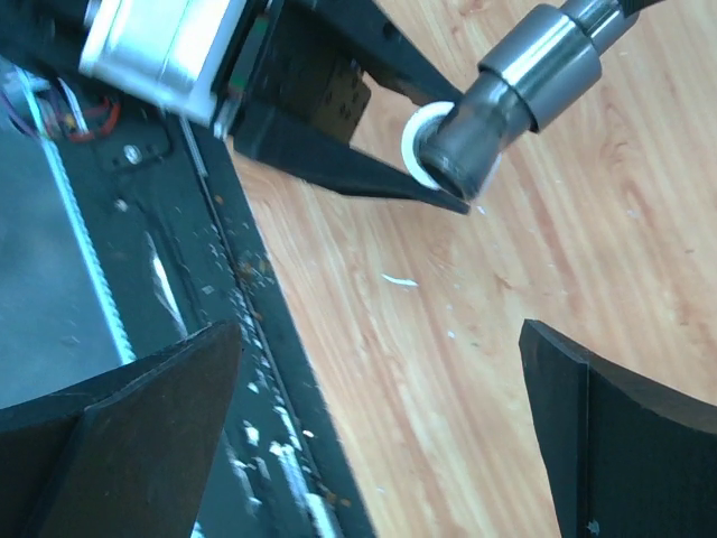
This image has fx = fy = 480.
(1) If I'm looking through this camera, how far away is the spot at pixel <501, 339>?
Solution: about 46.2 centimeters
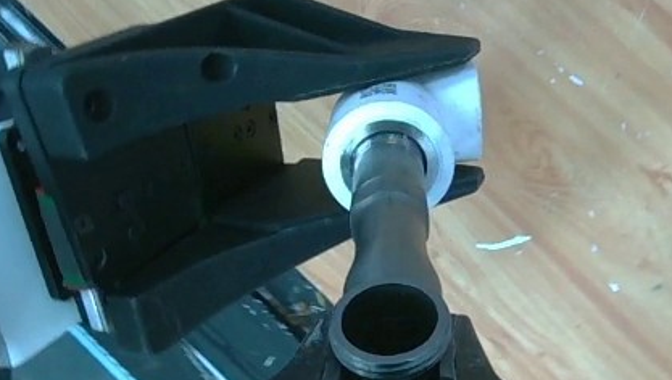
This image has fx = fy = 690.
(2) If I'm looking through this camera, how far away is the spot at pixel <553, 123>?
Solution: about 40.2 centimeters
